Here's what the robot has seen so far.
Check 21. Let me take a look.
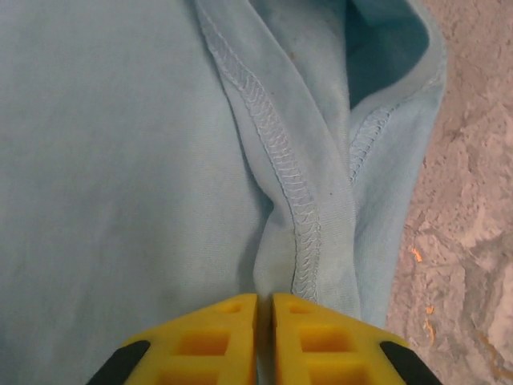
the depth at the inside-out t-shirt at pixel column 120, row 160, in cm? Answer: 10.3 cm.
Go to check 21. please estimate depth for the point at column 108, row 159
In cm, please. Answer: 10.3 cm.
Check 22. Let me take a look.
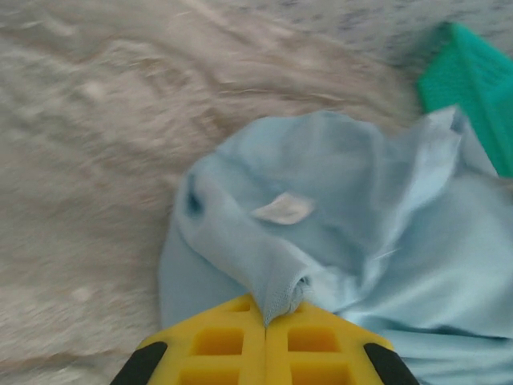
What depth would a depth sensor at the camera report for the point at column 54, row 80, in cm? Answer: 25.8 cm.
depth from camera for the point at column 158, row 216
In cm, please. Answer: 25.9 cm.
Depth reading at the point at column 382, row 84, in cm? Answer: 53.0 cm.
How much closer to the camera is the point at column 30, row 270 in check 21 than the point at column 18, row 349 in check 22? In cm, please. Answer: 8.9 cm.
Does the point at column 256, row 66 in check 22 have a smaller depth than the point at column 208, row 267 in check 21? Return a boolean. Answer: False
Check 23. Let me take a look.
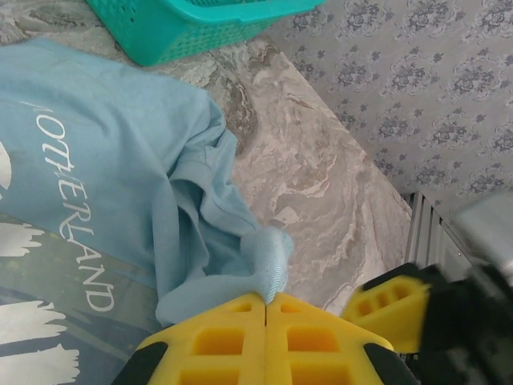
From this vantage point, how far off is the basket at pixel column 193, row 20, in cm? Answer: 21.1 cm.
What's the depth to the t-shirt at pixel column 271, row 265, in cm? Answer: 9.7 cm.
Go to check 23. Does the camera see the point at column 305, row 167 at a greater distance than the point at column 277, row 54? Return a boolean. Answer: False
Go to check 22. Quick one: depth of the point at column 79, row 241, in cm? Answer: 22.3 cm.
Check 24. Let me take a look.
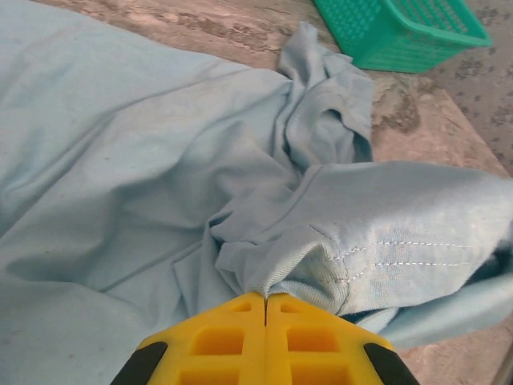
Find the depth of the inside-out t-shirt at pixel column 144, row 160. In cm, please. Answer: 22.6 cm.
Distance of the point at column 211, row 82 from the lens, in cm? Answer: 28.8 cm.
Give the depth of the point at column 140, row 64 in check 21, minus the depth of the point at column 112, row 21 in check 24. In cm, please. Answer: -20.2 cm.
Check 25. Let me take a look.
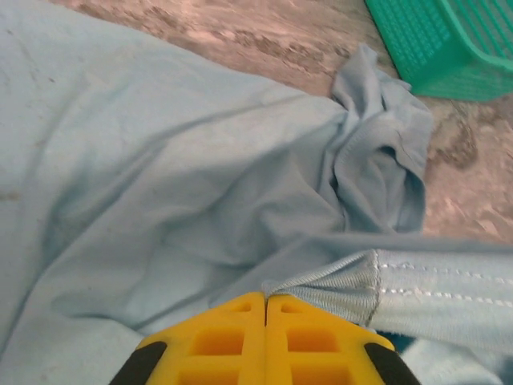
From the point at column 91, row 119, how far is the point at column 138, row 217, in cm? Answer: 10.3 cm.
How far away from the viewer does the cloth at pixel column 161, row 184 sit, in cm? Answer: 20.9 cm.
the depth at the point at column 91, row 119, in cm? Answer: 24.4 cm.
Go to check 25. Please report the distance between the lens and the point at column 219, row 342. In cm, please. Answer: 7.3 cm.
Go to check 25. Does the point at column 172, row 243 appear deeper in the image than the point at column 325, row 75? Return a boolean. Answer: False
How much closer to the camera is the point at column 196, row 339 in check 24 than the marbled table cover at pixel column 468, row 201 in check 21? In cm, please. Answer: 4.6 cm.
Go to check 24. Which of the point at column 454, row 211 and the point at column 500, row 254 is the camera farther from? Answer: The point at column 500, row 254.
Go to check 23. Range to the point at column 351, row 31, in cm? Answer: 47.4 cm.
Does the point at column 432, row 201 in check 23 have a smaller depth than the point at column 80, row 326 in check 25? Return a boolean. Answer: False
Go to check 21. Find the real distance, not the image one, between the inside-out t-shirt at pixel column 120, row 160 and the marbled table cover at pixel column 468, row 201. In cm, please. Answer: 12.3 cm.
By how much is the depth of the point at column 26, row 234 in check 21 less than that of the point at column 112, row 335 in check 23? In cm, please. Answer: 9.0 cm.
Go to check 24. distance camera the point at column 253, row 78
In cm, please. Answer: 31.2 cm.
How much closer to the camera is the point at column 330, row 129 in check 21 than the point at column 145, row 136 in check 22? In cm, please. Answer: 17.9 cm.
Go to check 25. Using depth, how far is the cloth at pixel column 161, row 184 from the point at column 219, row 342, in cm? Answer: 15.3 cm.
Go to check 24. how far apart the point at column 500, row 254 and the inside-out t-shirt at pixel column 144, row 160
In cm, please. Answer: 21.2 cm.
